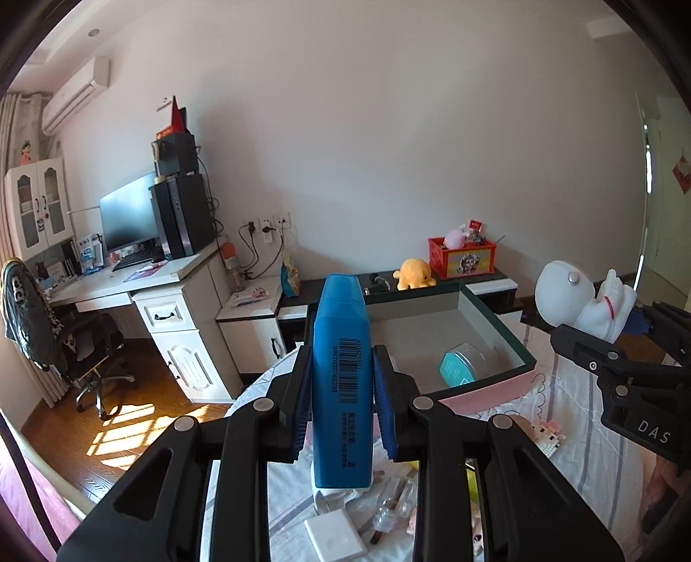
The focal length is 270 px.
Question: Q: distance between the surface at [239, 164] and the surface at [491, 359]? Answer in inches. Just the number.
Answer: 53.1

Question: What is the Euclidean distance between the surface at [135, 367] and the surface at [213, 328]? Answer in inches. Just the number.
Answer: 41.0

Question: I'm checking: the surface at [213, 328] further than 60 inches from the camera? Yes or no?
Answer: No

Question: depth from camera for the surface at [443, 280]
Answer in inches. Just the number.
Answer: 49.2

